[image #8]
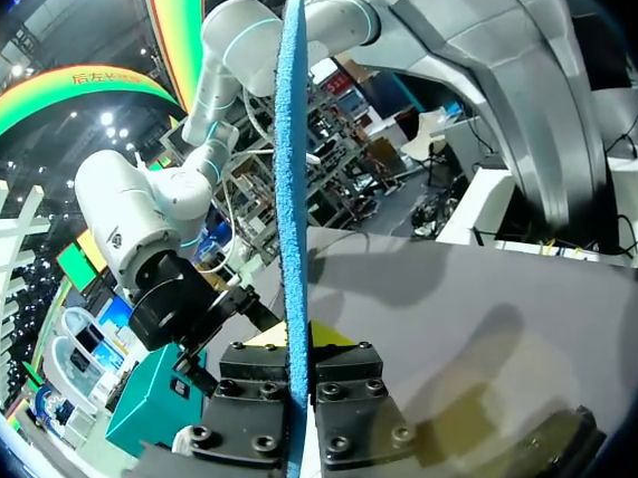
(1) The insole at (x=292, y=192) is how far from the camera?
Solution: 0.066 metres
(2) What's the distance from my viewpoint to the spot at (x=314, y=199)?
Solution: 2.621 metres
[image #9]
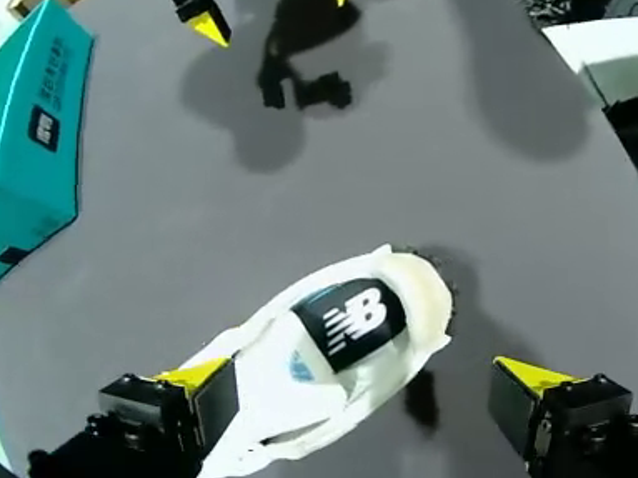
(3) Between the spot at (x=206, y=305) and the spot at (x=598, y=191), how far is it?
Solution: 0.386 metres
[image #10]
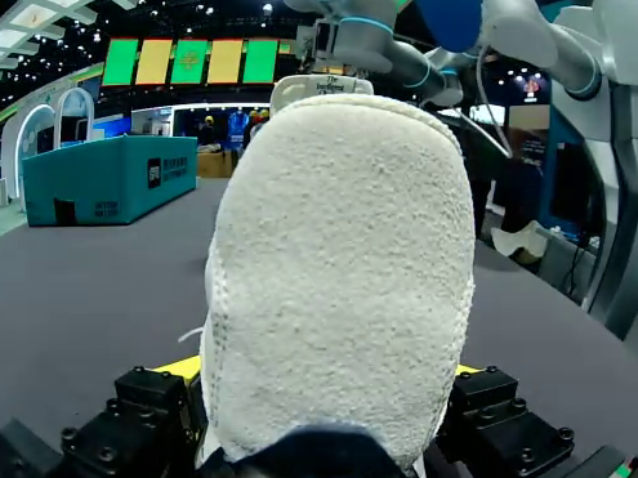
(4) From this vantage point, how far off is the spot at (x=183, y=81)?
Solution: 4.259 metres
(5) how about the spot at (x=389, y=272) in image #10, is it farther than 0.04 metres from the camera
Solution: yep
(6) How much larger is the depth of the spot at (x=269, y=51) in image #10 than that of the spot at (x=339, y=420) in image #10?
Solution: 4.366 metres
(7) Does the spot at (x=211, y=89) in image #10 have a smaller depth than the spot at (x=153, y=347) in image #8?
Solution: nope
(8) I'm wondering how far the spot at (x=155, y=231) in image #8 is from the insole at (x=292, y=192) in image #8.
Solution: 0.205 metres
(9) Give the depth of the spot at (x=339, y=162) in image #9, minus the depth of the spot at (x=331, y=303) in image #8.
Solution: -0.154 metres
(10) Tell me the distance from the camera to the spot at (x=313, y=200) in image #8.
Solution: 2.626 metres
